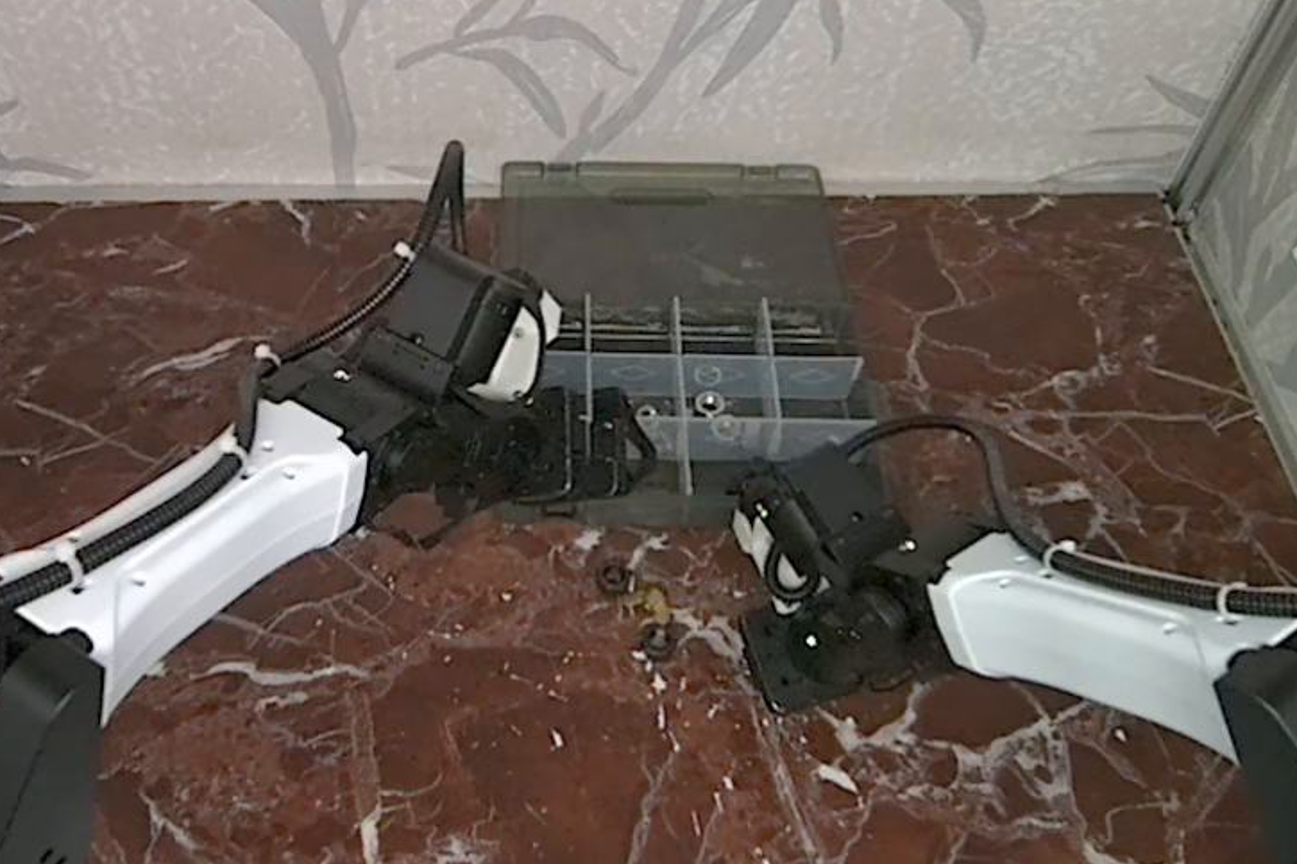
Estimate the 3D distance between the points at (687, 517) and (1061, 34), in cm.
55.3
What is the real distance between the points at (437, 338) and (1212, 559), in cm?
67.6
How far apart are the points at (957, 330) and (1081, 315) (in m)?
0.110
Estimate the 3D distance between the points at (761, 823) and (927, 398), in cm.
39.6
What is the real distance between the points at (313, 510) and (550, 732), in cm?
39.1
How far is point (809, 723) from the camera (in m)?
0.916
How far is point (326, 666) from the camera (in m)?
0.944
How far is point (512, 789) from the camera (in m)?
0.887
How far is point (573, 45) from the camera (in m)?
1.166
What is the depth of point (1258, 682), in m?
0.480
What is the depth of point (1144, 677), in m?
0.555
